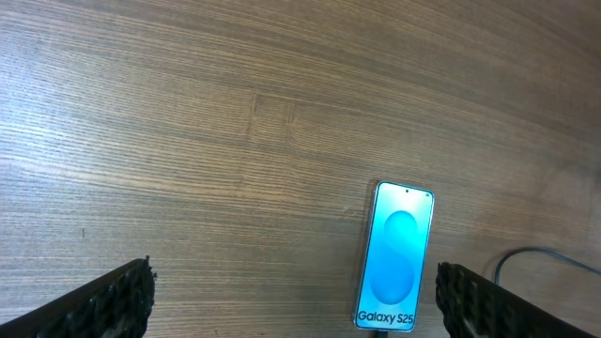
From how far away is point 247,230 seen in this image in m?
0.269

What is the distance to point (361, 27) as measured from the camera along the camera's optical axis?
31.4 centimetres

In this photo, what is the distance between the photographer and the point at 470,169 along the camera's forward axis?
1.154 feet

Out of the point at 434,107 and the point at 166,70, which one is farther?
the point at 434,107

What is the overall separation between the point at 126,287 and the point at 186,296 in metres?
0.191

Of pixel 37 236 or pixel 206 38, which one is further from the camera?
pixel 206 38

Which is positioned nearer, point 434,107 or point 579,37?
point 434,107

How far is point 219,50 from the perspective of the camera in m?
0.268

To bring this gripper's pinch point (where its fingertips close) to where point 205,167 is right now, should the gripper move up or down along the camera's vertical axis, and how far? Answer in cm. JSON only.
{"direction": "up", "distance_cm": 3.6}

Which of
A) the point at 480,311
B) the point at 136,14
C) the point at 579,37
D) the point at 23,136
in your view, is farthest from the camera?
the point at 579,37

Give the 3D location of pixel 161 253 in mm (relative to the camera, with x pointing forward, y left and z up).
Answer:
(247, 113, -69)

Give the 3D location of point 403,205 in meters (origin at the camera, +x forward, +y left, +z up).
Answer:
(0.311, -0.104, -0.036)

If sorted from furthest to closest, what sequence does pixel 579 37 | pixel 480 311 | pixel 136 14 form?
1. pixel 579 37
2. pixel 136 14
3. pixel 480 311

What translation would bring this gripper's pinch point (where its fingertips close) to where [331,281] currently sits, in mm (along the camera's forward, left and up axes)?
(197, -30, -73)

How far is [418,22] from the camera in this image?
337mm

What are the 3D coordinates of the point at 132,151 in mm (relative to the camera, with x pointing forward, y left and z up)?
(243, 135, 15)

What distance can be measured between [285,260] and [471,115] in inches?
10.73

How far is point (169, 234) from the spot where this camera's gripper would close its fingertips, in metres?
0.188

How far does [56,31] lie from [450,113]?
37.7 cm

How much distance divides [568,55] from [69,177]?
59.8 cm

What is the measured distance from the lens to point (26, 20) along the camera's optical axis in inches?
8.84

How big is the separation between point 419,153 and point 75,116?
31.8 cm

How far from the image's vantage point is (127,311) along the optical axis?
8.3 cm

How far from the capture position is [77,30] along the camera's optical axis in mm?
235

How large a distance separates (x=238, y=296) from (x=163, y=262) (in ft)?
0.226

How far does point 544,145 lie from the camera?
393 millimetres

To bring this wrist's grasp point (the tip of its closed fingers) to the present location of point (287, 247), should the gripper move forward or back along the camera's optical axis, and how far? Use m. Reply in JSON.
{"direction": "forward", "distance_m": 0.185}
